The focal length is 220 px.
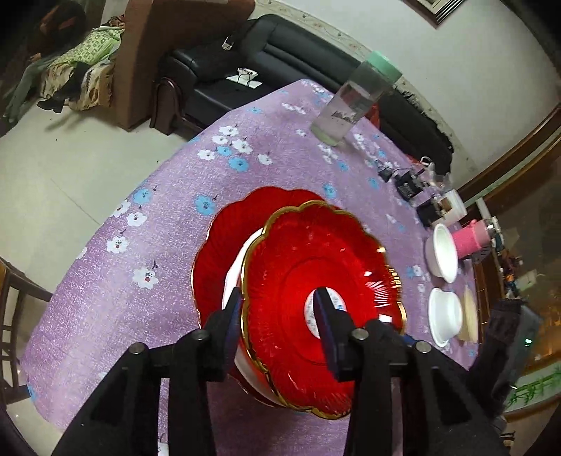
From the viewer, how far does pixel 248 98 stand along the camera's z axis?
95.4cm

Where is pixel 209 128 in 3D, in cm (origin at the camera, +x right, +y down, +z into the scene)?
(-9.5, -14.5, 25.2)

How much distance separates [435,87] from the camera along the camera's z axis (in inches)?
39.35

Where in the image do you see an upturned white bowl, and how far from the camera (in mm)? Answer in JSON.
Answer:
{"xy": [445, 316], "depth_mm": 295}

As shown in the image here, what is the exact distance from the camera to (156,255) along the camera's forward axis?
0.519 feet

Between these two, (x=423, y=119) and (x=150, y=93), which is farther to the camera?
(x=423, y=119)

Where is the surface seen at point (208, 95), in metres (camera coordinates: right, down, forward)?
(-0.347, -0.683, 0.839)

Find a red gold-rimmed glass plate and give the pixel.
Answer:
[316, 281]

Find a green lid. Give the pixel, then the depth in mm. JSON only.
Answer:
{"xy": [384, 66], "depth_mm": 228}

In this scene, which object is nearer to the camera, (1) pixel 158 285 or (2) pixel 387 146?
(1) pixel 158 285

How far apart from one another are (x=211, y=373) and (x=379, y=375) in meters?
0.06

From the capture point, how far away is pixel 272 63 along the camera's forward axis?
102.7cm

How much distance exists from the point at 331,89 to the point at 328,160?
1143 millimetres

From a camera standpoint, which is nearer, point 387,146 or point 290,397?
point 290,397

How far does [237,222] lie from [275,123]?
0.24 meters

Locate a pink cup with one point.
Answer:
(470, 242)

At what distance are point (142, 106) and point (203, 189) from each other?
1.25 m

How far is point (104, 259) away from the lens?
0.13 metres

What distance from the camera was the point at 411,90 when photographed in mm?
1102

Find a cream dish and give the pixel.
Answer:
(470, 312)

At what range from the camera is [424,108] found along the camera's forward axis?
1160 mm

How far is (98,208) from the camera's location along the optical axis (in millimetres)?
753
